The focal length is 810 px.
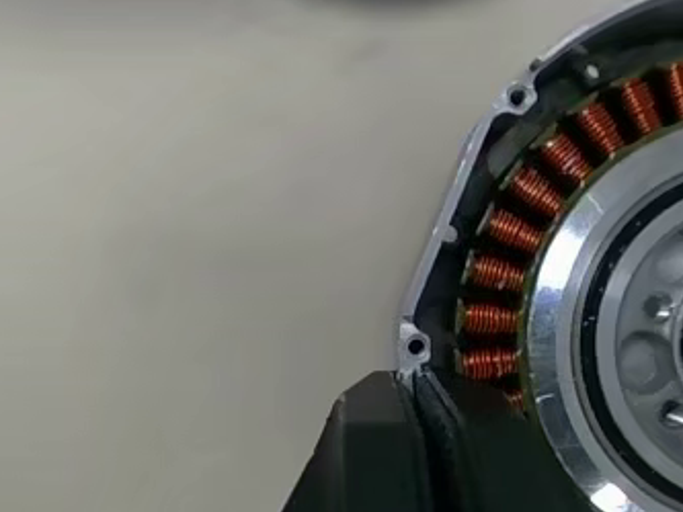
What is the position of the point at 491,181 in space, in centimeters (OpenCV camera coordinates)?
(2.0, -1.0, 11.2)

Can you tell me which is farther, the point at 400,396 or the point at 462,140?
the point at 462,140

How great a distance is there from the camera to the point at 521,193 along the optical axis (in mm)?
108

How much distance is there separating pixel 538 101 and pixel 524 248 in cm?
2.1

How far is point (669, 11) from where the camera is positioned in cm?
10.9

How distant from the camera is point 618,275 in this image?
106 millimetres

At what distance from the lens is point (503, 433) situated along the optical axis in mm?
73

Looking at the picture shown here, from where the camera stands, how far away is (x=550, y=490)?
68 millimetres

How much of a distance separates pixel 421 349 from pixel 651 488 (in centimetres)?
3.5

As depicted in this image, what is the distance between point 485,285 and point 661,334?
0.024 m

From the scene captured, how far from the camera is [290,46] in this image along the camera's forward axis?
12.8cm

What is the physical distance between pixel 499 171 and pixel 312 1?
0.043 m

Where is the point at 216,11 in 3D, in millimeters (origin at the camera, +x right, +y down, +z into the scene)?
(-20, -38, 128)

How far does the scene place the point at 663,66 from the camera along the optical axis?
109 millimetres

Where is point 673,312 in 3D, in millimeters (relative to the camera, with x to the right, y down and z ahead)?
(43, 7, 106)

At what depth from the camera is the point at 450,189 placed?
0.366ft

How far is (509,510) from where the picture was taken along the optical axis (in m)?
0.064

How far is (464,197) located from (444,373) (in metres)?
0.032
